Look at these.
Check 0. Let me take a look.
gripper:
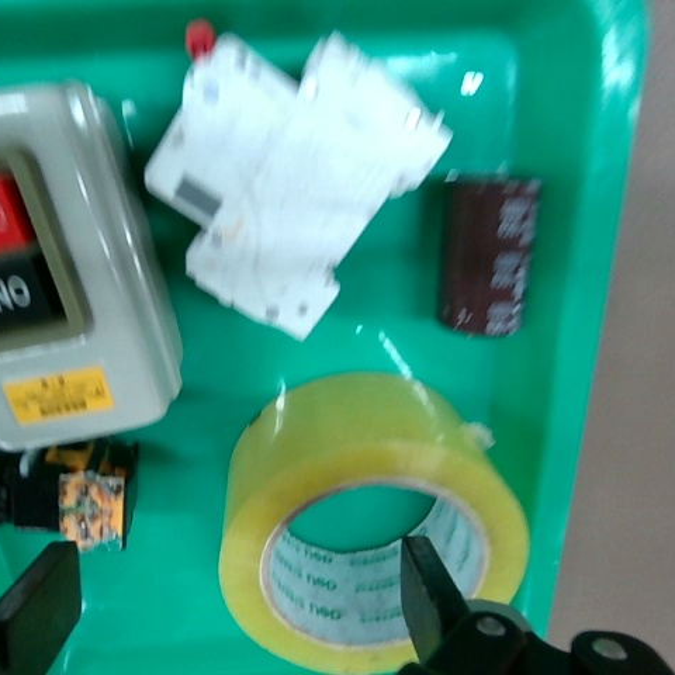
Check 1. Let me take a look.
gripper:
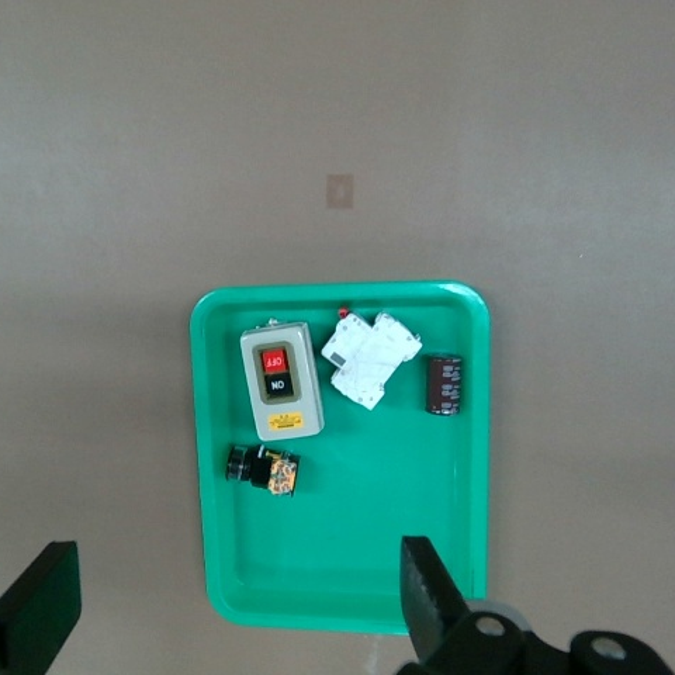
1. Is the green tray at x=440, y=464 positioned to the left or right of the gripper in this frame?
right
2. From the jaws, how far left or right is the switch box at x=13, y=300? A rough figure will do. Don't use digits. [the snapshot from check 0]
left six centimetres
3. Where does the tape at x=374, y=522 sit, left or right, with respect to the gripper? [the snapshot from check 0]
right
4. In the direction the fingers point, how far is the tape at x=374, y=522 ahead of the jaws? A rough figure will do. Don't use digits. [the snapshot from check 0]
eight centimetres
